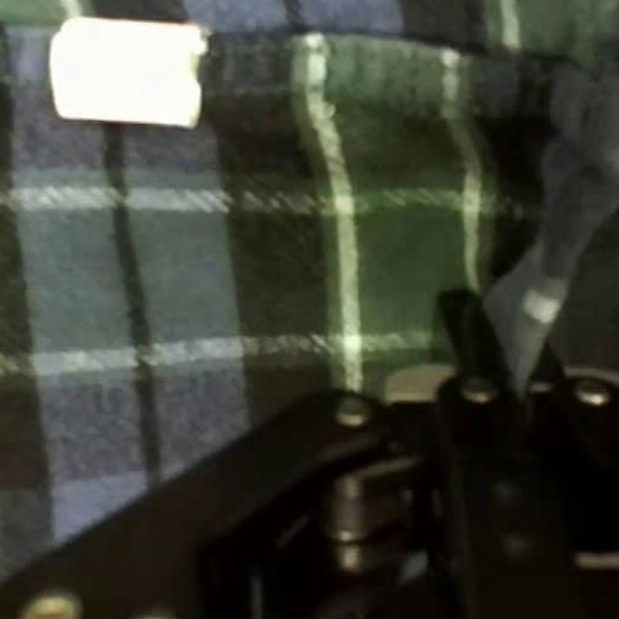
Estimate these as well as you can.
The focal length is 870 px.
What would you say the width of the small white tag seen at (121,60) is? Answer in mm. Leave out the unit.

18

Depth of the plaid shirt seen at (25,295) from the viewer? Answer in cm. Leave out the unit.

15.8

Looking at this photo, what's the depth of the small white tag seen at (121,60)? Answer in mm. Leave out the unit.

154

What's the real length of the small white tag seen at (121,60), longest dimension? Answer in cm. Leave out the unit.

2.6

